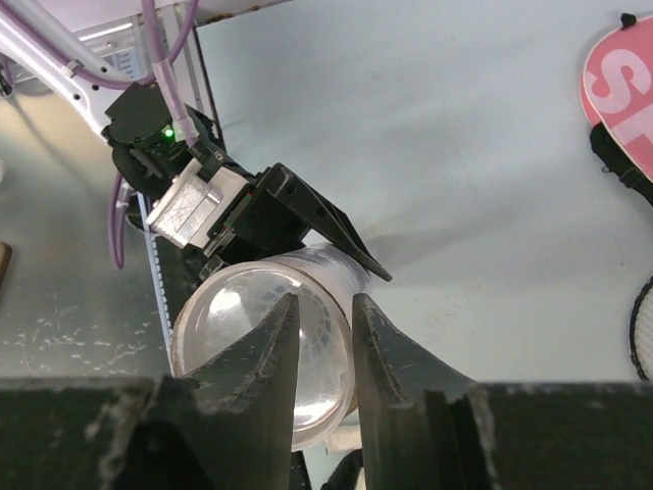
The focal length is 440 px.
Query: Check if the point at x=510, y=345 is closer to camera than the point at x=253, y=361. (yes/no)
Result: no
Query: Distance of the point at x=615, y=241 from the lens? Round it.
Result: 57 cm
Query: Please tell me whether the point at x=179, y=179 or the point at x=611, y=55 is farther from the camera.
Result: the point at x=611, y=55
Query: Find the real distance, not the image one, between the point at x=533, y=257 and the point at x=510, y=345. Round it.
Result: 12 cm
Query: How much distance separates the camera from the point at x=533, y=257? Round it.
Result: 57 cm
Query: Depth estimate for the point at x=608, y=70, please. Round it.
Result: 60 cm
